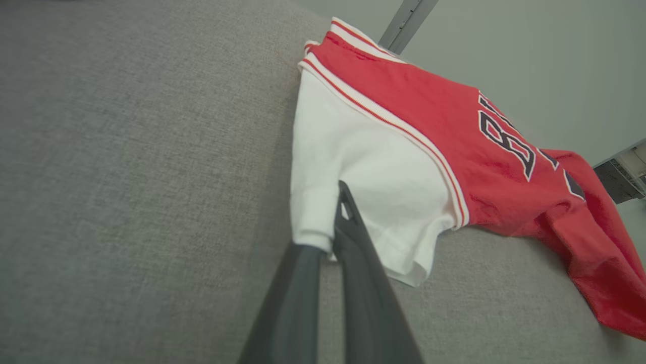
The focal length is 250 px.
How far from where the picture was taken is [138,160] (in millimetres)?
116

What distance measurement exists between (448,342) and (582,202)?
201 mm

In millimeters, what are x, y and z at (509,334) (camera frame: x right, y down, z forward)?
(123, 105, 155)

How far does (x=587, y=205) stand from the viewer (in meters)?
0.242

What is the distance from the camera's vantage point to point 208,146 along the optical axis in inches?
5.31

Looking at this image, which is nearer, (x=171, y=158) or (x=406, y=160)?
(x=171, y=158)

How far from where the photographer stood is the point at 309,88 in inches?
6.51

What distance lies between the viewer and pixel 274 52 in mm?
210

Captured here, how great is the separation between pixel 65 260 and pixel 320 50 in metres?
0.187

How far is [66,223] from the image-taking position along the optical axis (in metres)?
0.094

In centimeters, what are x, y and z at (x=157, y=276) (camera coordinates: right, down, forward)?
(-6.7, 4.2, 9.8)

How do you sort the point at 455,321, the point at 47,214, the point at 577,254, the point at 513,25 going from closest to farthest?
the point at 47,214
the point at 455,321
the point at 577,254
the point at 513,25

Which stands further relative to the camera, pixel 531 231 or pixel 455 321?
pixel 531 231

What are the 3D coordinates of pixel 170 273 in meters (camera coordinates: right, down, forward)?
(-0.063, 0.041, 0.100)

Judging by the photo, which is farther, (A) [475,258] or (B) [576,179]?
(B) [576,179]

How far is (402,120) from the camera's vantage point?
0.580ft

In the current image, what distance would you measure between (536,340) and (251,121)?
0.244 metres

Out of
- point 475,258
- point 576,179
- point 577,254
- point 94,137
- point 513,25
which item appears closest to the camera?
point 94,137

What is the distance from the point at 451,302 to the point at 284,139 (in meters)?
0.145

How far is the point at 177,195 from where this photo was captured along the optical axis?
11.6cm

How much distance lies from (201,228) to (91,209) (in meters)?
0.044

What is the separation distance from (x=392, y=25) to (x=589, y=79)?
651 millimetres

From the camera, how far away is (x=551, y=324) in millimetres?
175
